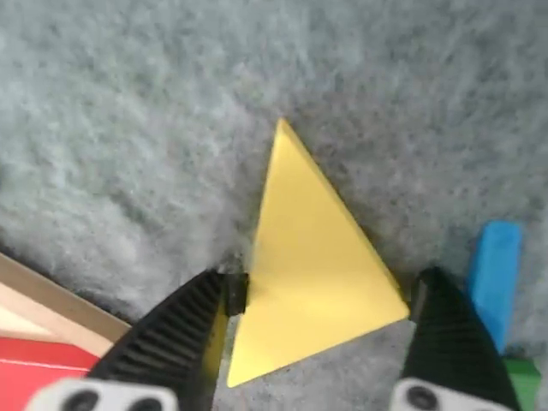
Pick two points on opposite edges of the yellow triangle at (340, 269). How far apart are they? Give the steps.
Physical span ≈ 4.0 cm
Endpoints: (253, 252), (394, 280)
Apparent span = √((394 - 253)² + (280 - 252)²) = 144 px
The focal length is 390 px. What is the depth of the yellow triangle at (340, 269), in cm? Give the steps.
Depth = focal length · physical span / apparent span = 390 · 4.0 / 144 = 10.8 cm
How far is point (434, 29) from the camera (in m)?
0.08
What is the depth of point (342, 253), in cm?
10.4
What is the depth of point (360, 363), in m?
0.13
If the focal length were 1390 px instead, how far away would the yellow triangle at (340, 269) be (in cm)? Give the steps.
Depth = focal length · physical span / apparent span = 1390 · 4.0 / 144 = 38.6 cm
